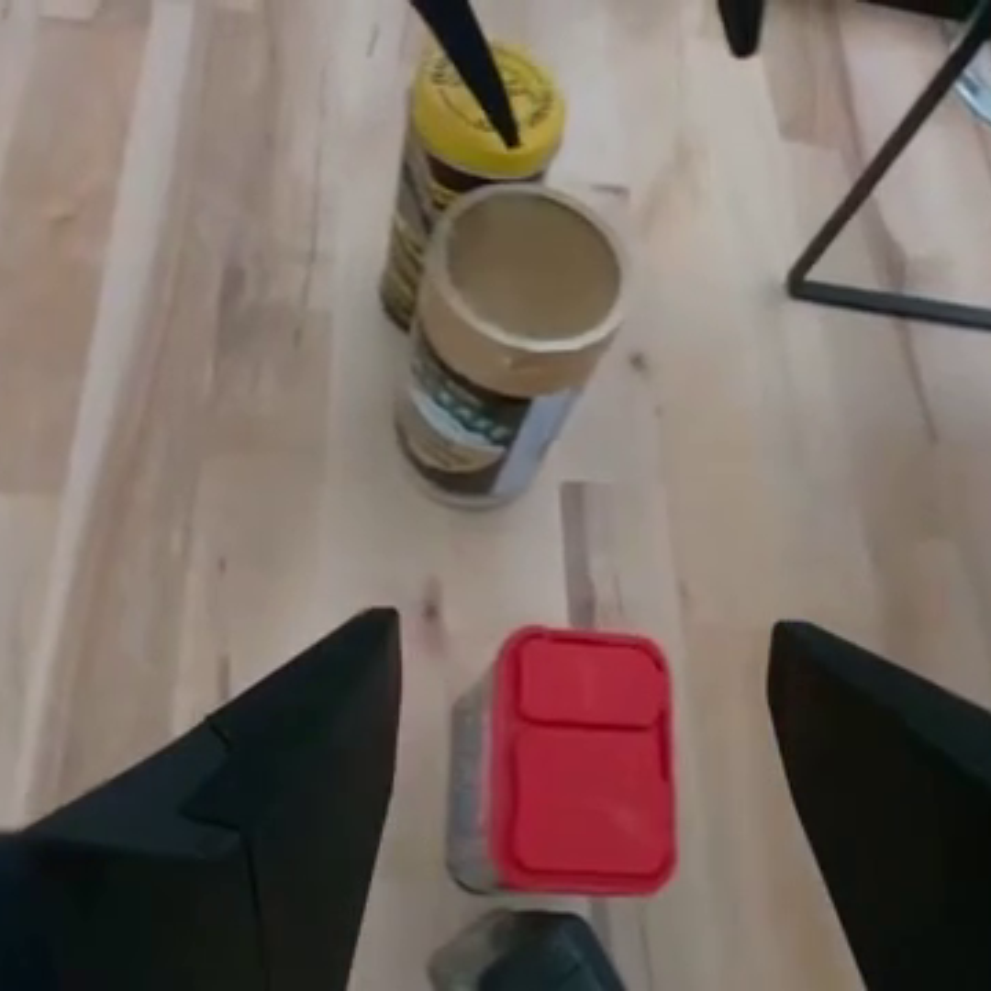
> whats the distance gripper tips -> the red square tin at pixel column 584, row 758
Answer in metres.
approx. 0.127 m
